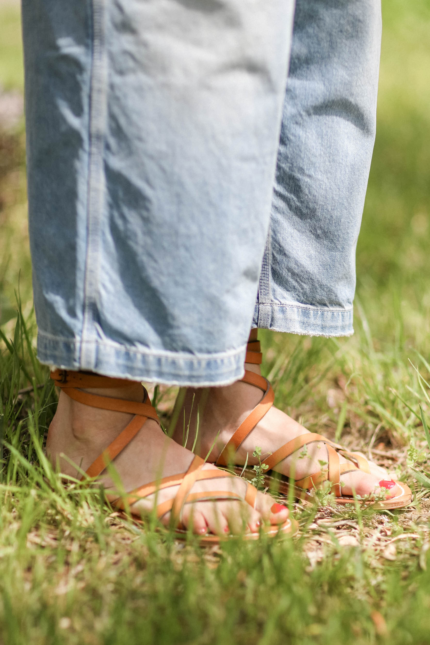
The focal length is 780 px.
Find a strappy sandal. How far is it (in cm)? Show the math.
Position in the image: (147, 489)
Edge pixels: (52, 371), (257, 538)
Size in the image = sqrt((257 - 52)**2 + (538 - 371)**2) = 264 px
Actual size ~ 26.3 cm
Depth = focal length * actual size / size in the image = 780 * 26.3 / 264 = 77.7 cm
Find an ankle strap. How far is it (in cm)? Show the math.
Position in the image: (85, 380)
Edge pixels: (50, 376), (129, 384)
Size in the image = sqrt((129 - 50)**2 + (384 - 376)**2) = 79 px
Actual size ~ 7.9 cm
Depth = focal length * actual size / size in the image = 780 * 7.9 / 79 = 78.0 cm
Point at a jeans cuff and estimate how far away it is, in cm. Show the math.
Position in the image: (144, 362)
Edge pixels: (37, 350), (242, 371)
Size in the image = sqrt((242 - 37)**2 + (371 - 350)**2) = 206 px
Actual size ~ 18.8 cm
Depth = focal length * actual size / size in the image = 780 * 18.8 / 206 = 71.2 cm
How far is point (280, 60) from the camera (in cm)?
69.7
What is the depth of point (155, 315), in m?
0.704
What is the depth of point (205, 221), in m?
0.694
